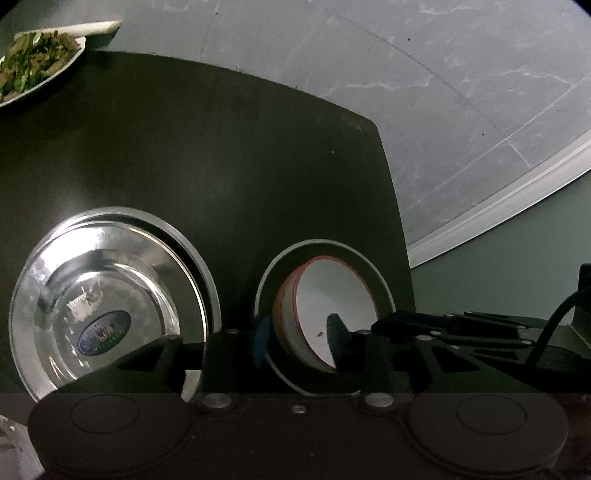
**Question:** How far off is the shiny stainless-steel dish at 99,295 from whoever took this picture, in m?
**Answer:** 0.167 m

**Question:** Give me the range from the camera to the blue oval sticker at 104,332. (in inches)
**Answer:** 6.3 in

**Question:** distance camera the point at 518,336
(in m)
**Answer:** 0.133 m

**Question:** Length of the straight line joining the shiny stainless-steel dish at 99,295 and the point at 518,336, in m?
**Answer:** 0.293 m

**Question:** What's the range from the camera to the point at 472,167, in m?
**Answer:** 0.533 m

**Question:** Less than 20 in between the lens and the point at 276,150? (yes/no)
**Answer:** Yes

